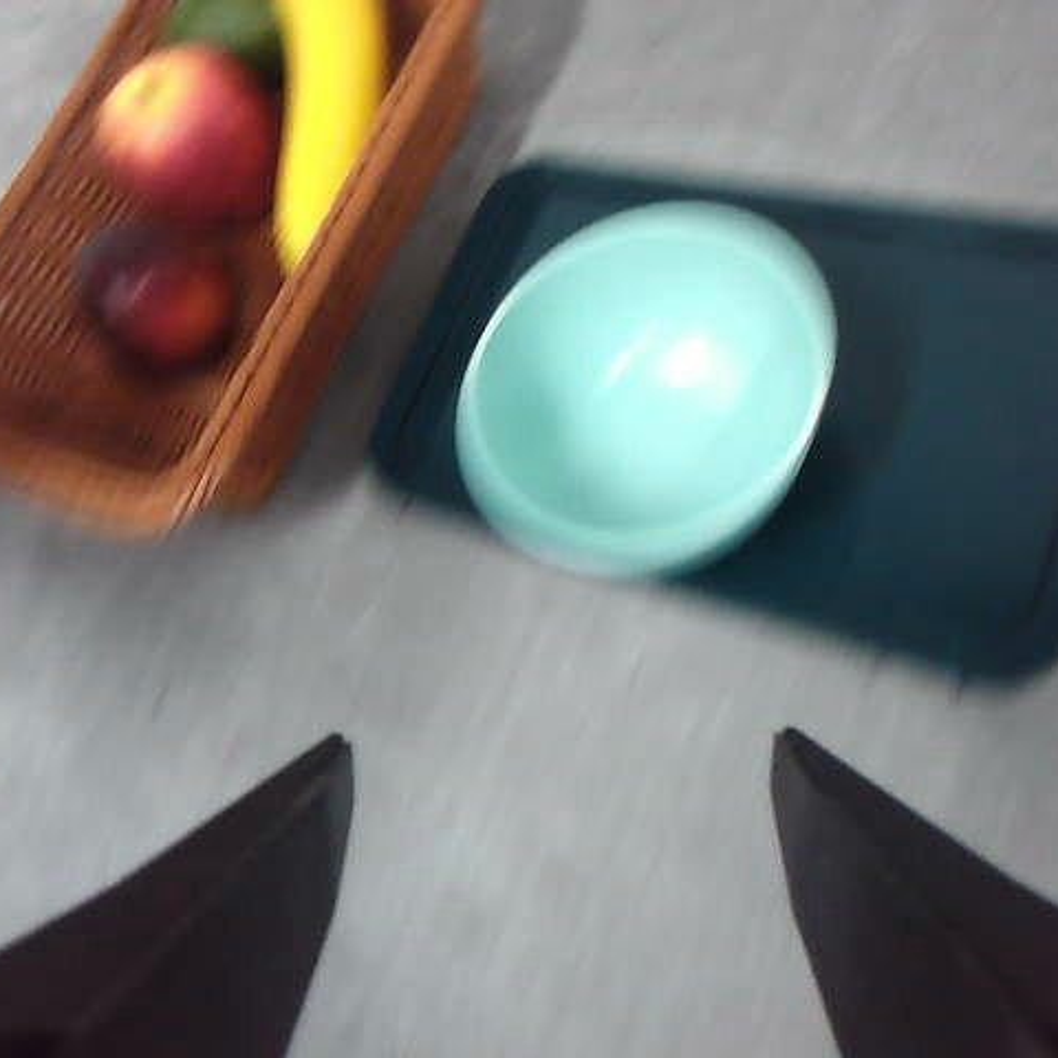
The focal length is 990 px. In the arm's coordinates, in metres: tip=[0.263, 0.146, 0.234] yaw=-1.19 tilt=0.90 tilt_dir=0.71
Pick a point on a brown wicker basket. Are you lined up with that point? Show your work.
Brown wicker basket: pixel (7, 384)
Where the gripper would land if lowered vertically: (821, 917)
Offset right in the image ≈ -0.337 m
Offset up in the image ≈ 0.236 m
Image right, in the arm's axes = (cos(yaw), sin(yaw)) = (cos(-1.19), sin(-1.19)) = (0.372, -0.928)
Image up, in the arm's axes = (-sin(yaw), cos(yaw)) = (0.928, 0.372)
Move = offset right · image right + offset up · image up = -0.337 · (0.372, -0.928) + 0.236 · (0.928, 0.372) = (0.094, 0.401) m
Goal = tip + move = (0.263, 0.146) + (0.094, 0.401) = (0.357, 0.547) m
Length of the move = √(0.094² + 0.401²) = 0.412 m
Lined up (within 0.02 m)? 0.412 ≥ 0.02, so no
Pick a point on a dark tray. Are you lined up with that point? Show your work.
Dark tray: pixel (940, 527)
Where the gripper would land if lowered vertically: (821, 917)
Offset right in the image ≈ 0.052 m
Offset up in the image ≈ 0.116 m
Image right, in the arm's axes = (cos(yaw), sin(yaw)) = (cos(-1.19), sin(-1.19)) = (0.372, -0.928)
Image up, in the arm's axes = (-sin(yaw), cos(yaw)) = (0.928, 0.372)
Move = offset right · image right + offset up · image up = 0.052 · (0.372, -0.928) + 0.116 · (0.928, 0.372) = (0.127, -0.005) m
Goal = tip + move = (0.263, 0.146) + (0.127, -0.005) = (0.390, 0.141) m
Length of the move = √(0.127² + (-0.005)²) = 0.127 m
Lined up (within 0.02 m)? 0.127 ≥ 0.02, so no
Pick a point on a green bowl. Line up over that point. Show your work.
Green bowl: pixel (644, 386)
Where the gripper would land if lowered vertically: (821, 917)
Offset right in the image ≈ -0.042 m
Offset up in the image ≈ 0.186 m
Image right, in the arm's axes = (cos(yaw), sin(yaw)) = (cos(-1.19), sin(-1.19)) = (0.372, -0.928)
Image up, in the arm's axes = (-sin(yaw), cos(yaw)) = (0.928, 0.372)
Move = offset right · image right + offset up · image up = -0.042 · (0.372, -0.928) + 0.186 · (0.928, 0.372) = (0.157, 0.108) m
Goal = tip + move = (0.263, 0.146) + (0.157, 0.108) = (0.420, 0.254) m
Length of the move = √(0.157² + 0.108²) = 0.191 m
Lined up to begin with (within 0.02 m)? 0.191 ≥ 0.02, so no
